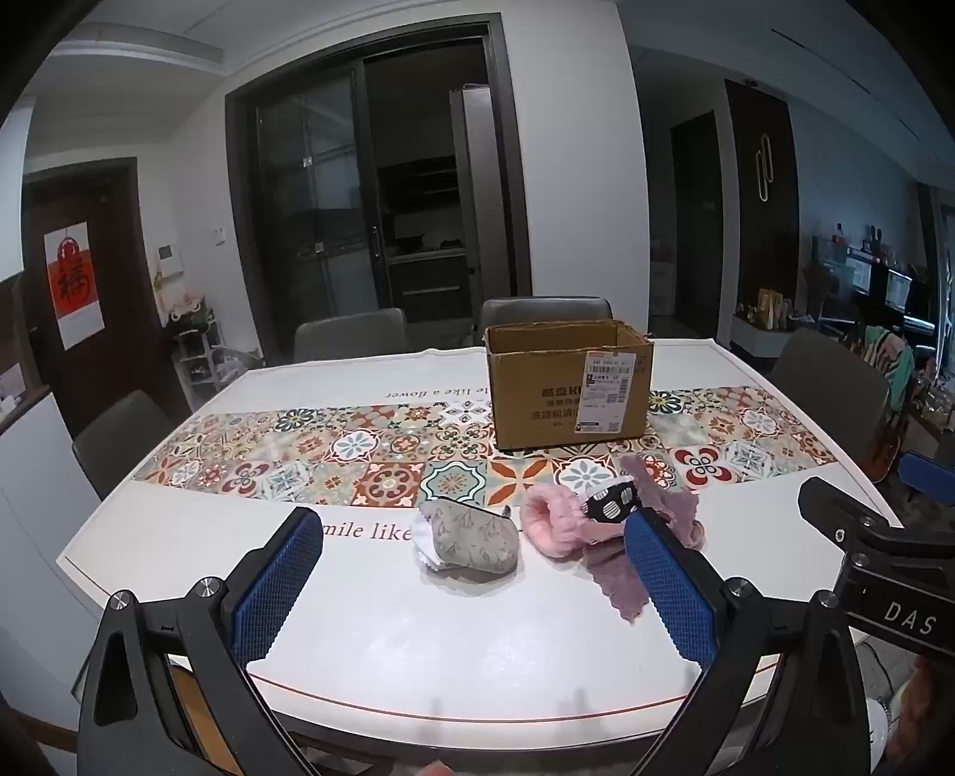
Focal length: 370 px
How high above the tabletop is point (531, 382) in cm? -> 11.0
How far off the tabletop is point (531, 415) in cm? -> 6.0
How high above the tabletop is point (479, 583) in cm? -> 0.0
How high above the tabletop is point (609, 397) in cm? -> 7.8
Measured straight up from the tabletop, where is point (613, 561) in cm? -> 1.6
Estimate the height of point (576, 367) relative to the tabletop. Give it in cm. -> 12.7
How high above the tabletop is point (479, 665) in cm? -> 0.0
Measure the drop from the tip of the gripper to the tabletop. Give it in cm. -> 22.7
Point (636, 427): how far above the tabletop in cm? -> 2.3
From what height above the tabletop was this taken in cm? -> 32.0
